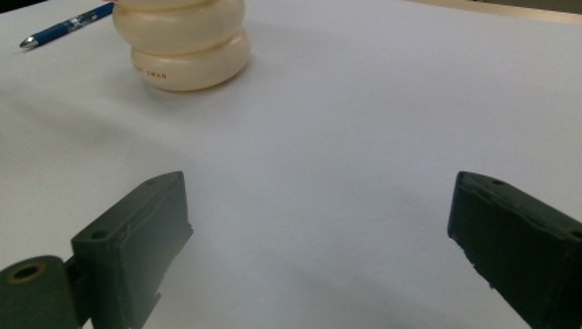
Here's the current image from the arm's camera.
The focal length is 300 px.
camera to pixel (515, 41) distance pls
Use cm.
27.8 cm
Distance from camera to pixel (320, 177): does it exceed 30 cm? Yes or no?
no
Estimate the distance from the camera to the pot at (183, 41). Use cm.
21.2 cm
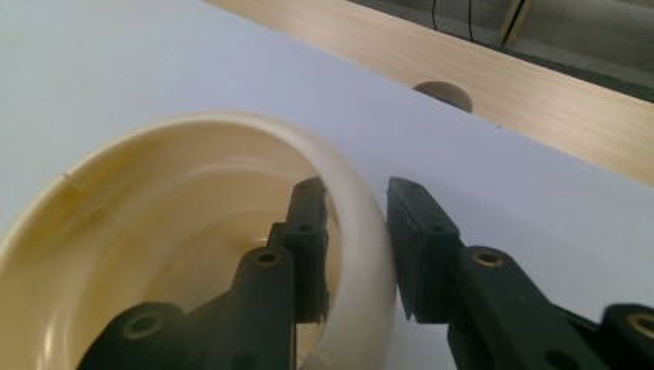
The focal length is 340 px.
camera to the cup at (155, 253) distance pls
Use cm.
16.2 cm
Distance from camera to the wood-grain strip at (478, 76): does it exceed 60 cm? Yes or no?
no
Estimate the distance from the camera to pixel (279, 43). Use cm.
27.4 cm
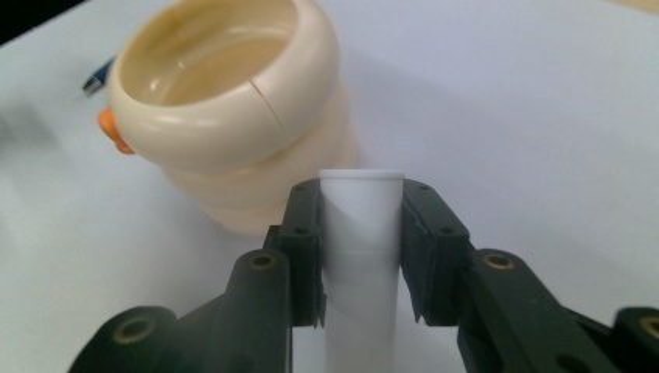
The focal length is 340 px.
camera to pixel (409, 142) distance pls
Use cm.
21.2 cm
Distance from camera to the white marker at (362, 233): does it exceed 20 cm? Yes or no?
no
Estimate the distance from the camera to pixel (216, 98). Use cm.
11.7 cm
